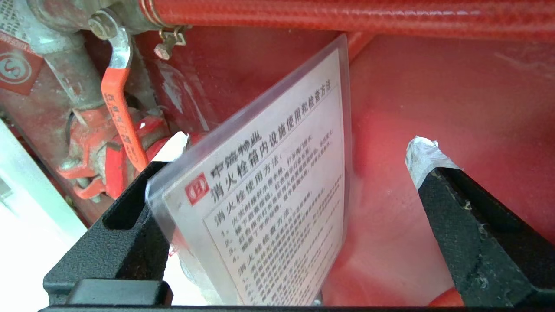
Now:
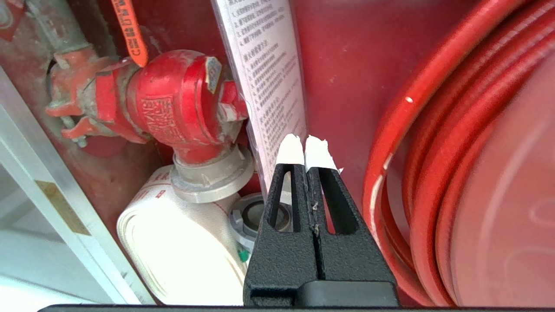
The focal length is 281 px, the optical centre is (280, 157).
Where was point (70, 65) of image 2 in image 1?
[86, 123]
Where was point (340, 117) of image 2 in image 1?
[390, 235]
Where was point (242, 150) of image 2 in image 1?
hidden
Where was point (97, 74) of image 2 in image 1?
[108, 144]
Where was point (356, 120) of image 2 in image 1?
[410, 247]
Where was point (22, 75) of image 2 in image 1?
[39, 130]
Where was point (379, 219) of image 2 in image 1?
out of view
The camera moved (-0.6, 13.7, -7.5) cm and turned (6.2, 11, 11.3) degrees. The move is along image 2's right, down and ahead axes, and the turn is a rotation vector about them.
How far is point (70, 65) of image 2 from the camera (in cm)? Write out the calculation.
Match in image 1: (86, 123)
Lens distortion: small
Without the rotation = (86, 123) rotated by (-6.2, -11, -11.3) degrees = (-7, 202)
Shift in y = 202 - 65 = 137 px
Pixels from centre = 202 - 157 = 45 px
Depth = (focal length × move down - pixels from centre × move ahead) / shift = (281 × 13.7 - 45 × (-7.5)) / 137 = (3849.7 - (-337.5)) / 137 = 4187.2 / 137 = 30.6 cm
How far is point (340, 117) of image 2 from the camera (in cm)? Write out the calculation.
Match in image 1: (390, 235)
Lens distortion: small
Without the rotation = (390, 235) rotated by (-6.2, -11, -11.3) degrees = (350, 245)
Shift in y = 245 - 117 = 128 px
Pixels from centre = 245 - 157 = 88 px
Depth = (focal length × move down - pixels from centre × move ahead) / shift = (281 × 13.7 - 88 × (-7.5)) / 128 = (3849.7 - (-660)) / 128 = 4509.7 / 128 = 35.2 cm
